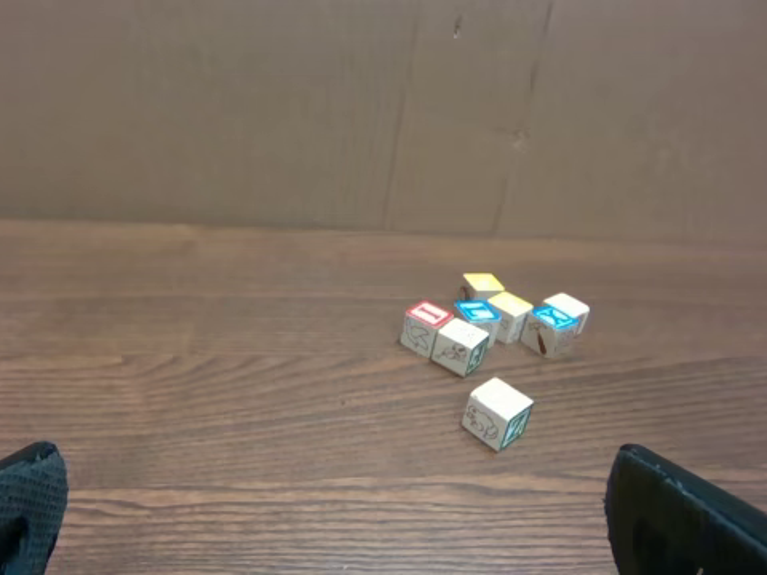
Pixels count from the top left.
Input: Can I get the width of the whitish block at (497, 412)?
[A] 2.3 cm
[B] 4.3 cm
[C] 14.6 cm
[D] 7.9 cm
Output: B
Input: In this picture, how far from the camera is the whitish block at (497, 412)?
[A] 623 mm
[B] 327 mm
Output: B
